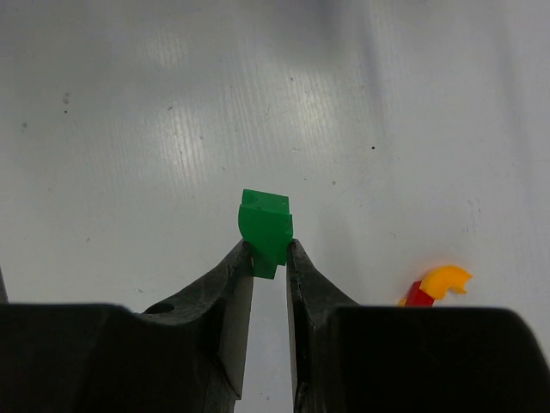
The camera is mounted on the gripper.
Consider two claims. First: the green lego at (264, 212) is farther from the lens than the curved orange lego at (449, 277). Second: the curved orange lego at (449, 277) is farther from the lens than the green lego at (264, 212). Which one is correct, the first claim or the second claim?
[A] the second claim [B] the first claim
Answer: A
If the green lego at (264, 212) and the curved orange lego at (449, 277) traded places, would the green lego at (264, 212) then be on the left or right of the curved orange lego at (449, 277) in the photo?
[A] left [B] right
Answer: B
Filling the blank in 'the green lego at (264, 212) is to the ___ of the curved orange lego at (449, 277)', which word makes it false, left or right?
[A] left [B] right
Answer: B
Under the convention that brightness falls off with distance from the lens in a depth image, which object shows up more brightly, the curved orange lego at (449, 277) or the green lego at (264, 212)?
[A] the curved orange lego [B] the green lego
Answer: B
